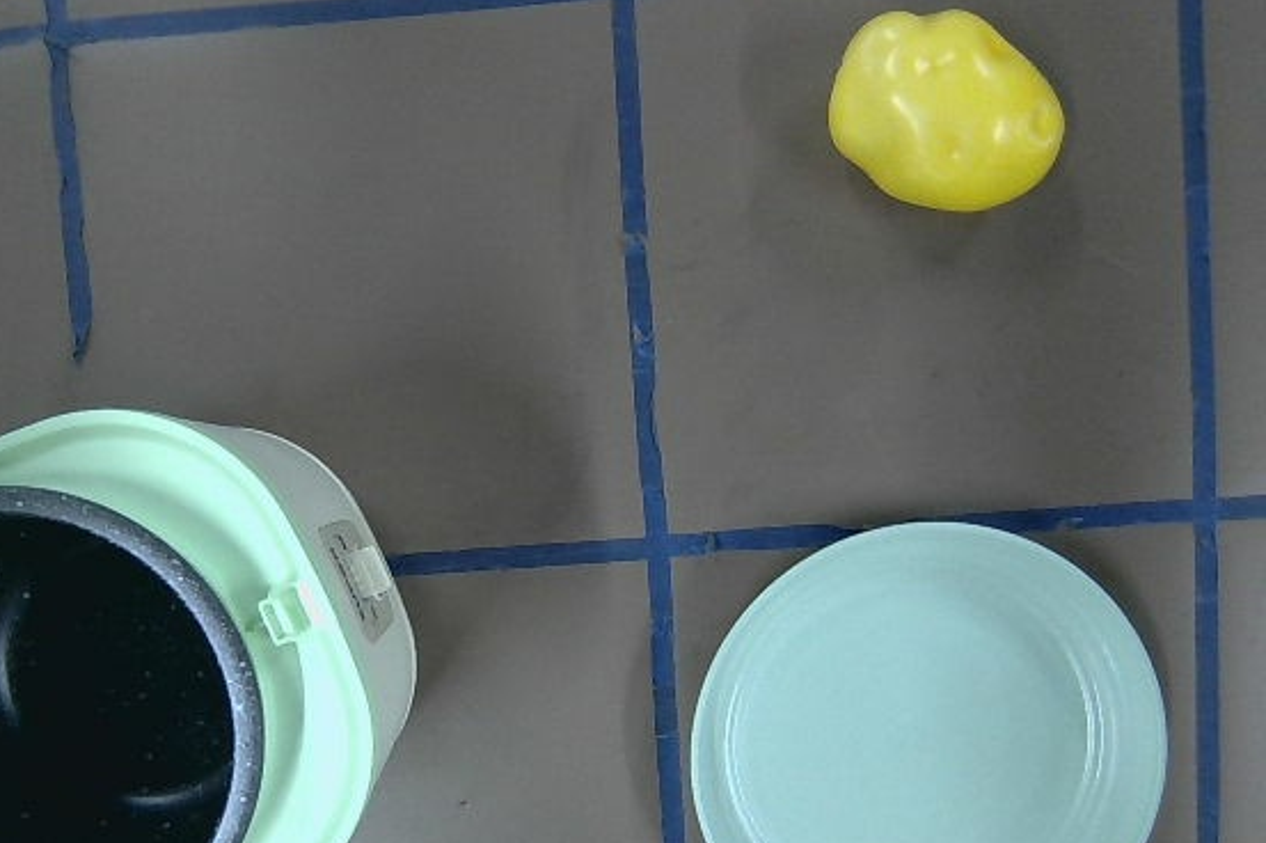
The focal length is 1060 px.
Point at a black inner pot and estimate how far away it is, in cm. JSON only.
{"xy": [33, 713], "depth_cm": 40.5}
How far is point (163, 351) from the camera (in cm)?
46.5
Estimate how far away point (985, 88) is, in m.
0.40
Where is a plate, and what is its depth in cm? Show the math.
Location: (932, 708)
Opposite edges: (702, 822), (1154, 674)
Size in pixels = √((1154 - 702)² + (822 - 674)²) = 476 px
Actual size ≈ 20.3 cm
Depth = focal length × actual size / size in pixels = 1060 × 20.3 / 476 = 45.2 cm
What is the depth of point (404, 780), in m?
0.48
